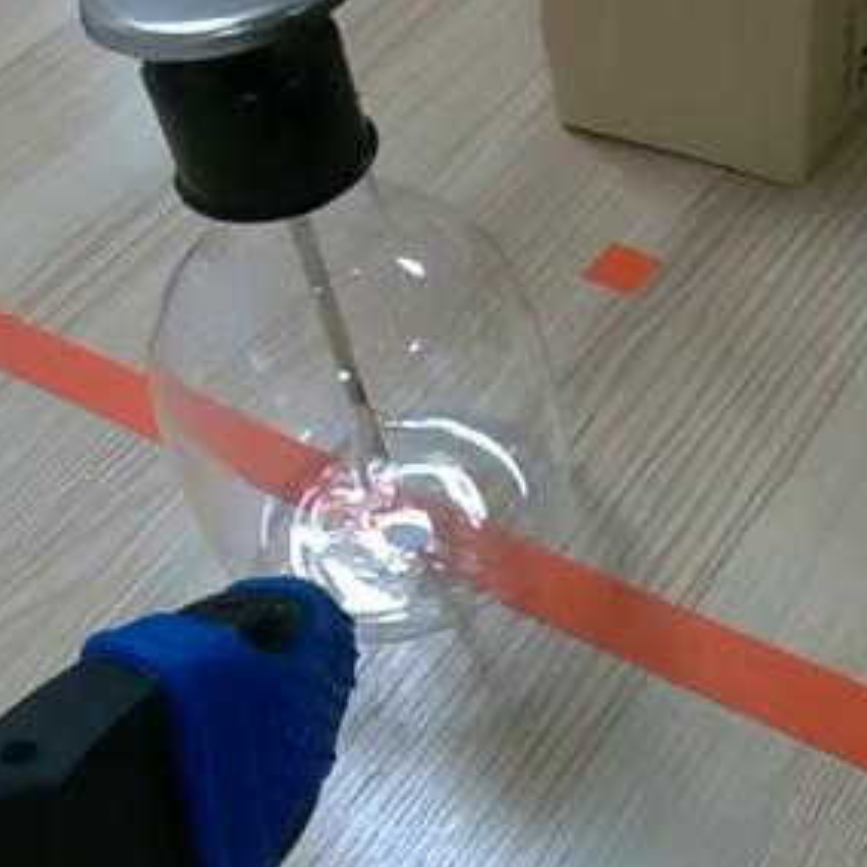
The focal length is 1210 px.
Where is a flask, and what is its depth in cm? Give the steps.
Position in the image: (346, 355)
Edge pixels: (155, 335), (450, 211)
Apparent size = √((450 − 155)² + (335 − 211)²) = 320 px
Actual size ≈ 7.0 cm
Distance from the camera = focal length × actual size ÷ apparent size = 1210 × 7.0 ÷ 320 = 26.5 cm
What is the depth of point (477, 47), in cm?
46.1
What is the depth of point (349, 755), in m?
0.286
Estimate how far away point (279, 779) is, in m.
0.114
